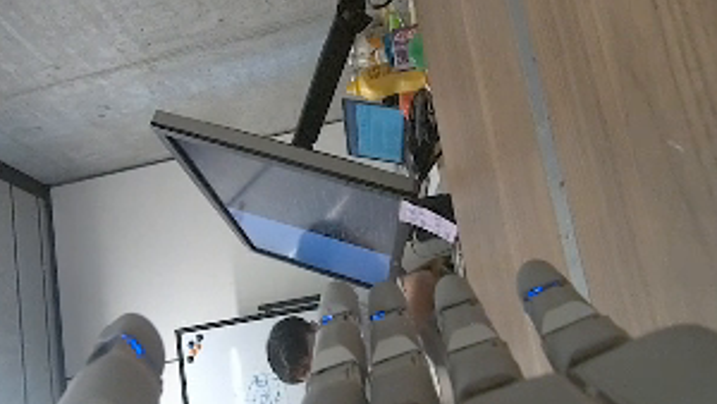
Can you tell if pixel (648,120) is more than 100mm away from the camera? yep
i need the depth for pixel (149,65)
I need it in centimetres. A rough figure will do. roughly 176cm
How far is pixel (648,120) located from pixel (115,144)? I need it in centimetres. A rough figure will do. roughly 231cm
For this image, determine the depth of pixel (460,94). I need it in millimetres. roughly 482mm
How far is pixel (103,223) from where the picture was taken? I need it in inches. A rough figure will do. roughly 94in
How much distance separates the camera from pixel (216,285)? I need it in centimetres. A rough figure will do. roughly 236cm
